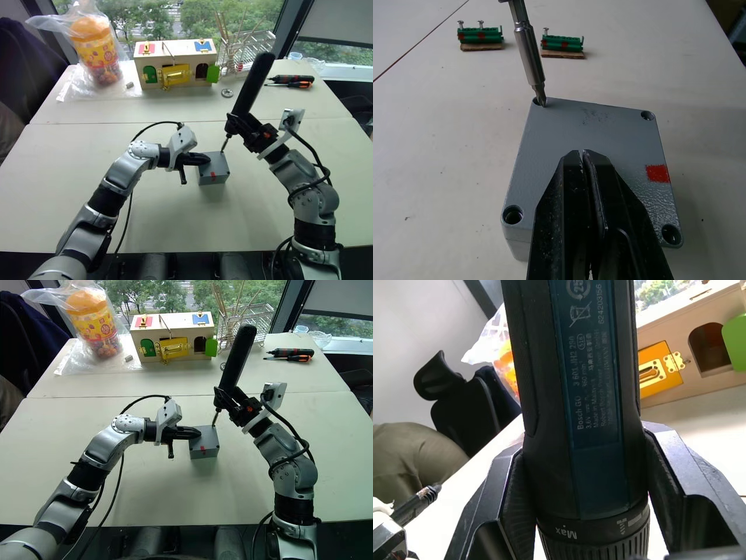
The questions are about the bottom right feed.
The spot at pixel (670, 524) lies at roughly 0.064 m from the camera.
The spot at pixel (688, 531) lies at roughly 0.059 m from the camera.
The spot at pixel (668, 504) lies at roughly 0.064 m from the camera.
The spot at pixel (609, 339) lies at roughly 0.065 m from the camera.
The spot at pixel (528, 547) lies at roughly 0.074 m from the camera.
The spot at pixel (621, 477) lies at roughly 0.074 m from the camera.
